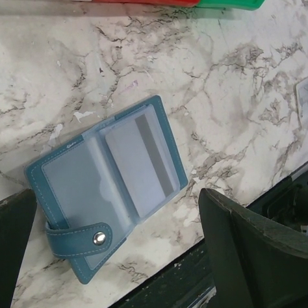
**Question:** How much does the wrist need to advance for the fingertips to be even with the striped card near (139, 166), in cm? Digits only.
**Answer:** 8.0

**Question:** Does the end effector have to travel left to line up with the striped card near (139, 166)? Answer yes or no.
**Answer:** No

